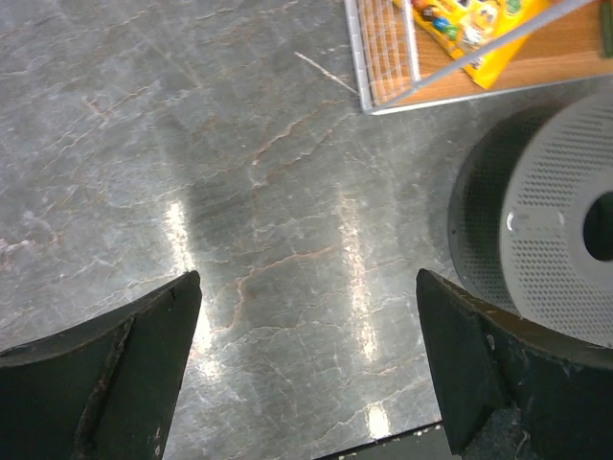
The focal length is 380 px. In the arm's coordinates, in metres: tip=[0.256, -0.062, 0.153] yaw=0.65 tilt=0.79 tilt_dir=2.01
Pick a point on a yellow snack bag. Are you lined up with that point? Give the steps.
Yellow snack bag: pixel (463, 24)
Where the gripper would land if it went straight down: (270, 238)
Offset right in the picture ≈ 0.135 m
Offset up in the picture ≈ 0.153 m
Picture right, in the arm's axes = (cos(yaw), sin(yaw)) = (cos(0.65), sin(0.65)) = (0.796, 0.605)
Picture up, in the arm's axes = (-sin(yaw), cos(yaw)) = (-0.605, 0.796)
Move = offset right × picture right + offset up × picture up = 0.135 × (0.796, 0.605) + 0.153 × (-0.605, 0.796) = (0.015, 0.203) m
Goal = tip + move = (0.256, -0.062) + (0.015, 0.203) = (0.271, 0.141) m
Distance to move = √(0.015² + 0.203²) = 0.204 m
Lined up (within 0.02 m)? 0.204 ≥ 0.02, so no
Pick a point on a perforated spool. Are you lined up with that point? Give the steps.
Perforated spool: pixel (558, 285)
Where the gripper would land if it went straight down: (270, 238)
Offset right in the picture ≈ 0.206 m
Offset up in the picture ≈ -0.035 m
Picture right, in the arm's axes = (cos(yaw), sin(yaw)) = (cos(0.65), sin(0.65)) = (0.796, 0.605)
Picture up, in the arm's axes = (-sin(yaw), cos(yaw)) = (-0.605, 0.796)
Move = offset right × picture right + offset up × picture up = 0.206 × (0.796, 0.605) + (-0.035) × (-0.605, 0.796) = (0.185, 0.097) m
Goal = tip + move = (0.256, -0.062) + (0.185, 0.097) = (0.441, 0.035) m
Distance to move = √(0.185² + 0.097²) = 0.209 m
Lined up (within 0.02 m)? 0.209 ≥ 0.02, so no
